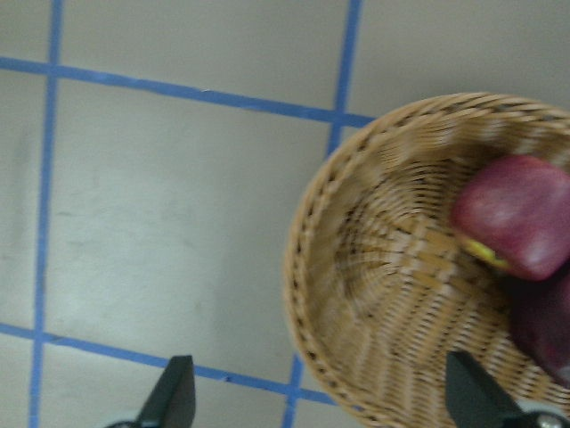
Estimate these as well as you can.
how much do we translate the arm in the plane perpendicular to the gripper's axis to target the red apple @ (509, 218)
Answer in a sentence. The end effector points straight at the red apple @ (509, 218) after shifting 12.5 cm right and 4.4 cm up.
How much distance separates the camera from the red apple @ (509, 218)? Answer in a sentence. The distance between the lens and the red apple @ (509, 218) is 25.4 cm.
